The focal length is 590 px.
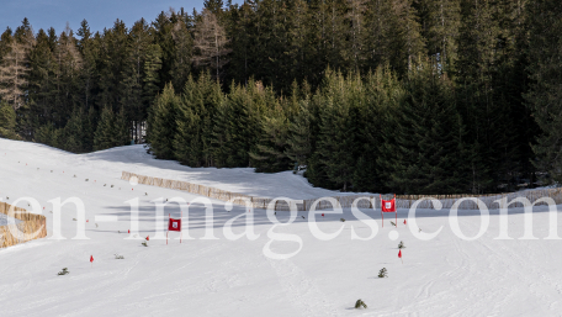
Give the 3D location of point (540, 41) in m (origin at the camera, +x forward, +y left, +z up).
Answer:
(42.69, -16.86, 7.53)

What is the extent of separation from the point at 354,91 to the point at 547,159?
20156mm

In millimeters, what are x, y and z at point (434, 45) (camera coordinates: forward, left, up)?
(72195, -17118, 12702)

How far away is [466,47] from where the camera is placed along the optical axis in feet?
184

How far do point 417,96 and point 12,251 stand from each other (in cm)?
3578

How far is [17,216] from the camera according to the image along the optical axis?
33354mm

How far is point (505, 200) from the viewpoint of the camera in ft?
118

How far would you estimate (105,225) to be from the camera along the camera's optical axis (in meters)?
35.0

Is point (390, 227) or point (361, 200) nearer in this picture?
point (390, 227)

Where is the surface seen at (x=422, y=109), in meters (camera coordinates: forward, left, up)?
(50.61, -11.20, 3.82)

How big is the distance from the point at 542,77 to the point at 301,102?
24921mm

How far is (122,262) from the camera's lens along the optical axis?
2338 centimetres

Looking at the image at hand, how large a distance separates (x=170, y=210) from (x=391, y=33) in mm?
40264

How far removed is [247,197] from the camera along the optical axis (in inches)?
1801

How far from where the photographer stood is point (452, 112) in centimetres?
5072

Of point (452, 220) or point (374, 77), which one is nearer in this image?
point (452, 220)

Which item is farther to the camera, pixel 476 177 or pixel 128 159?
pixel 128 159

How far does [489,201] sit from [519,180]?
18459 millimetres

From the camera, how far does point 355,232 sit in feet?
92.5

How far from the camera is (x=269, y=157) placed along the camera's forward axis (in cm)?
6364

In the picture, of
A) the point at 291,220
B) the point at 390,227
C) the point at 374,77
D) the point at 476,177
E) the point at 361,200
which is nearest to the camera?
the point at 390,227

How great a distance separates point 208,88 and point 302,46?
14.3m

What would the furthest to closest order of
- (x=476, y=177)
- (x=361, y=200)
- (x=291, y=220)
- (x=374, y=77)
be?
1. (x=374, y=77)
2. (x=476, y=177)
3. (x=361, y=200)
4. (x=291, y=220)
